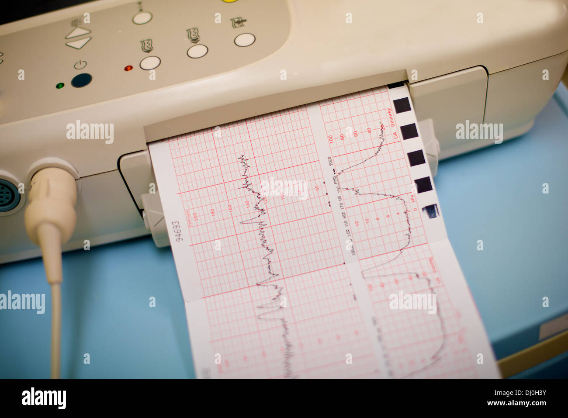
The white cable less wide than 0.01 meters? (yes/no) no
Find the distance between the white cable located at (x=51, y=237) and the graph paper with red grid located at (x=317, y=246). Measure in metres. About 0.143 meters.
